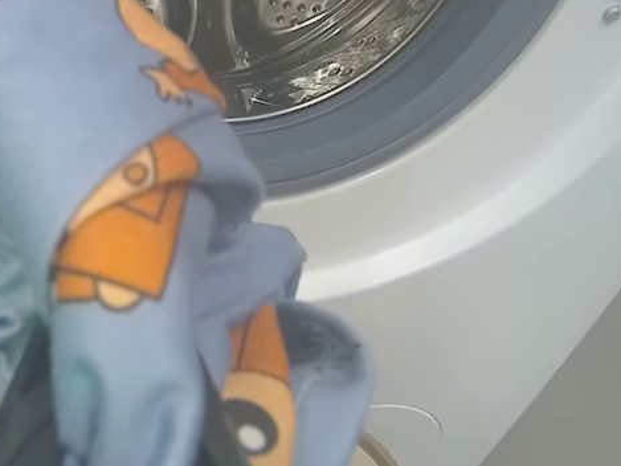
Query: How far away from the viewer does pixel [611, 20] sit in mm?
Result: Roughly 377 millimetres
Query: how far between pixel [458, 88] and pixel [611, 20]
[mm]
Result: Roughly 79 millimetres
Query: Tell me the distance from the viewpoint to pixel [573, 441]. [mm]
Result: Roughly 748 millimetres
Query: Would you say pixel [503, 76] or pixel [428, 338] is farther from the camera?
Result: Pixel [428, 338]
Query: Quick one: depth of pixel [428, 221] in mm?
Result: Roughly 440 millimetres
